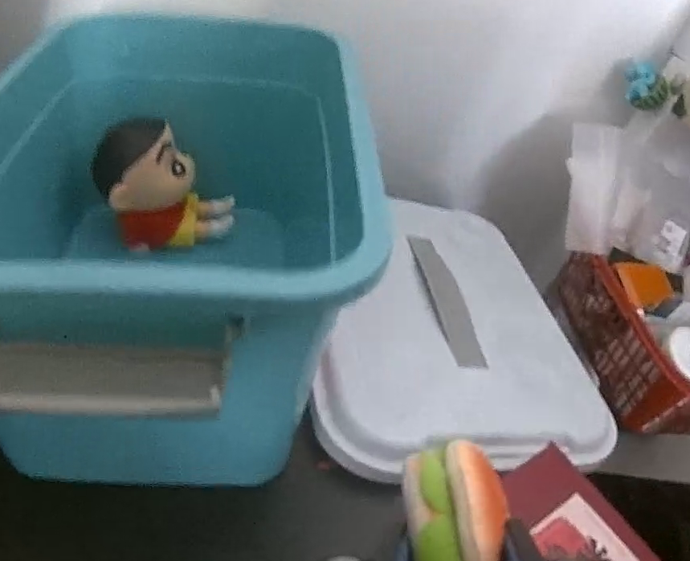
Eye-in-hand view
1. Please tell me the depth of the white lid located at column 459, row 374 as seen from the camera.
About 35.1 cm from the camera.
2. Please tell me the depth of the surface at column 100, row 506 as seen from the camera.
About 26.3 cm from the camera.
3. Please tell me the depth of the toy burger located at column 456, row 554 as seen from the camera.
About 11.9 cm from the camera.
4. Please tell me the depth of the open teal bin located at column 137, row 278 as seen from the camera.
About 17.3 cm from the camera.
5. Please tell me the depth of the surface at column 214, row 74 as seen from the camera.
About 39.0 cm from the camera.
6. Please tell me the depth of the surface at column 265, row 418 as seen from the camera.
About 24.9 cm from the camera.
